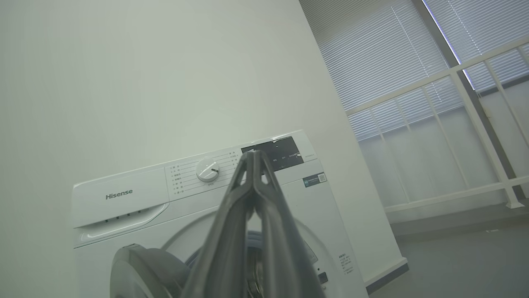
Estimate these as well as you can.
If I'm looking through this camera, how far away is the white round dial (mm)? Approximately 490mm.
How far off is the white washing machine from whoever took this picture (mm)? Approximately 444mm.
How wide is the white round dial, for grasping purposes (mm)? Approximately 55mm.
